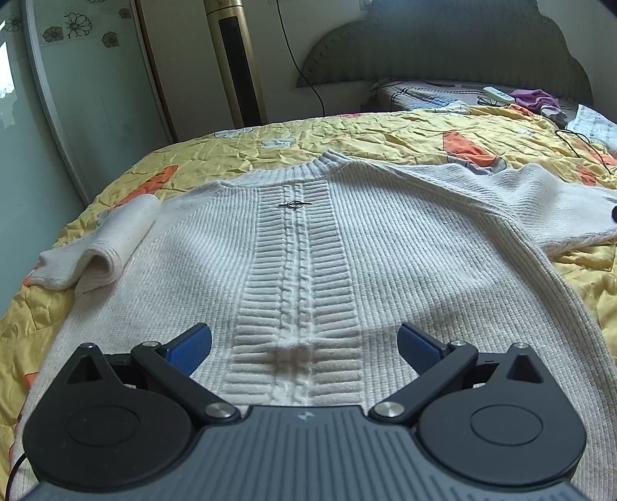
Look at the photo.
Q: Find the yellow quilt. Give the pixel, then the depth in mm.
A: (386,135), 499 millimeters
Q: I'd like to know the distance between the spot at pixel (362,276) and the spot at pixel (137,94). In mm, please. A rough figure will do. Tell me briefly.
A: Somewhere around 1459 millimeters.
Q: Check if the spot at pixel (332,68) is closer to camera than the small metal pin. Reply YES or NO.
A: NO
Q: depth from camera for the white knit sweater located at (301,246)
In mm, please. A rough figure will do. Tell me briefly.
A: 278 millimeters.
